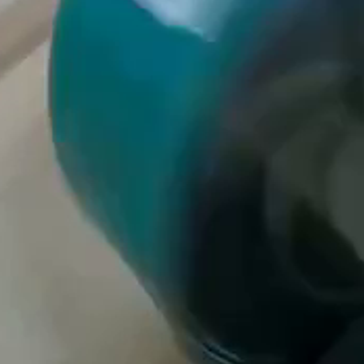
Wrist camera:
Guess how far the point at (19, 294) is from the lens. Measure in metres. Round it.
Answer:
0.10
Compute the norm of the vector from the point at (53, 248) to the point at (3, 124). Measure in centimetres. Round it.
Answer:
2
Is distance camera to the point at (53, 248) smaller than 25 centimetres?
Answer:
Yes.
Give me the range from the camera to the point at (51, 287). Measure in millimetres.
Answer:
104
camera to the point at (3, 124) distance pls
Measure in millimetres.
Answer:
116
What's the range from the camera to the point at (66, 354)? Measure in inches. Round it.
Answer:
4
